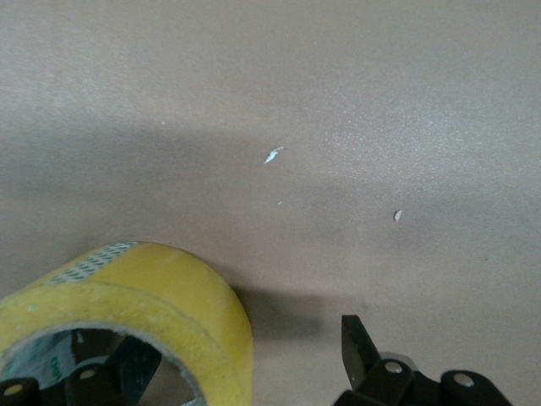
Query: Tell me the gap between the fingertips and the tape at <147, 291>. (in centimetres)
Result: roughly 6.9 cm
